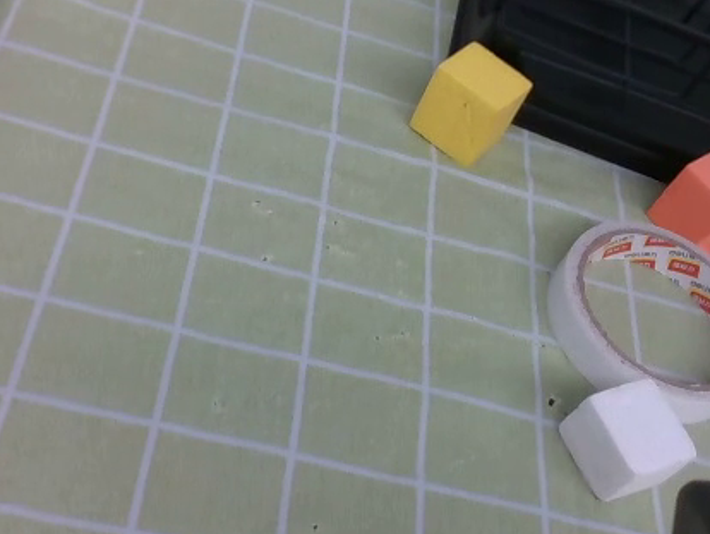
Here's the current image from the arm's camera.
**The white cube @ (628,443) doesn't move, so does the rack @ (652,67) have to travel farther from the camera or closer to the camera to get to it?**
closer

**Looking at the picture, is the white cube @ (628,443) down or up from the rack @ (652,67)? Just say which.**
down

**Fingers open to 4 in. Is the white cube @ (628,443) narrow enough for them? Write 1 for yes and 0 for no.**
1

